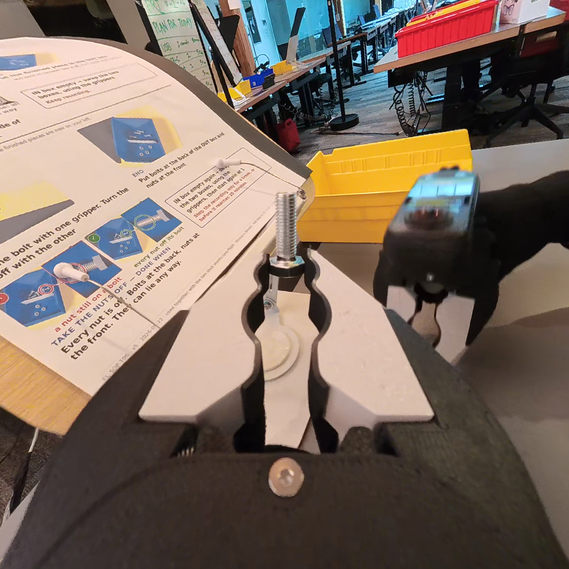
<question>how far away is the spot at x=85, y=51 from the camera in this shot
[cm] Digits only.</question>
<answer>29.9</answer>
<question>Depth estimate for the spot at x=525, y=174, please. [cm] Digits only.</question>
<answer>50.7</answer>
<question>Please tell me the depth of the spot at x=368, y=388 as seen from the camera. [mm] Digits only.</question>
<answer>68</answer>
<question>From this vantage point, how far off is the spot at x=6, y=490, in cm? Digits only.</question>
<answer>113.5</answer>
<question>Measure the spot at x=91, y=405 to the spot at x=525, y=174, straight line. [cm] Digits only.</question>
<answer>69.7</answer>
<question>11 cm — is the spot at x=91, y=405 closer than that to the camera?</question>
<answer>Yes.</answer>
